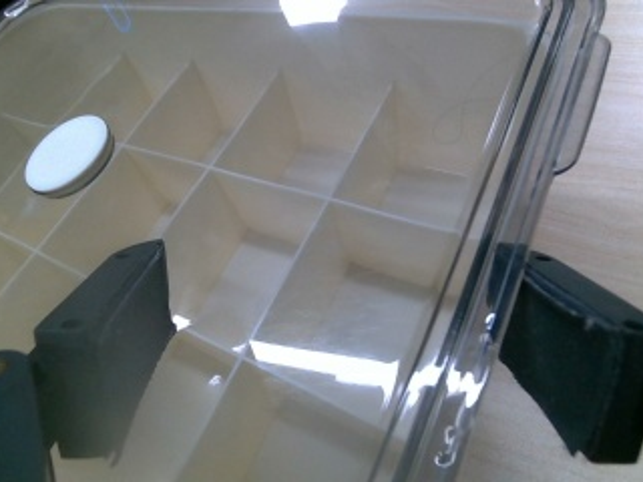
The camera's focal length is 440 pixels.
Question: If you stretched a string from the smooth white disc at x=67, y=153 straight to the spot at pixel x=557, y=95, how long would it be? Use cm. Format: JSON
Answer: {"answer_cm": 16.1}

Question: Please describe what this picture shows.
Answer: A transparent-lidded box divided into compartments rests on a light wood-grain surface, with a round white object on its lid and dark gripper fingers on either side of the view.

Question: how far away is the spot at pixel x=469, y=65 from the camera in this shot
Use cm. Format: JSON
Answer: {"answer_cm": 16.4}

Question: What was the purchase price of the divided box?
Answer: The photo cannot show its price.

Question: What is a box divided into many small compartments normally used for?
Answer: Sorting and storing small items.

